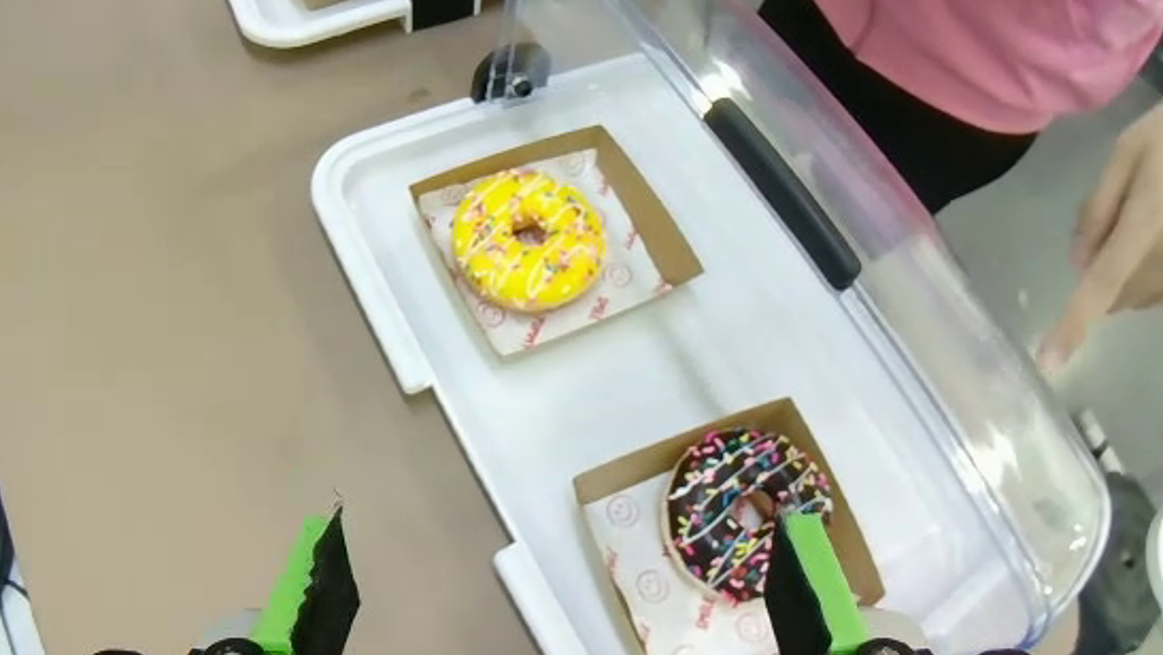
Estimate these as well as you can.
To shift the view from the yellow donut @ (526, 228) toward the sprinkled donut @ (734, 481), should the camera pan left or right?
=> Right.
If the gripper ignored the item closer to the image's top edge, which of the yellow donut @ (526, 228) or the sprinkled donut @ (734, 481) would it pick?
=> The sprinkled donut.
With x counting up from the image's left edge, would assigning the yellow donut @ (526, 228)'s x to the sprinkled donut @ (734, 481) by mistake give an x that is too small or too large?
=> Too small.
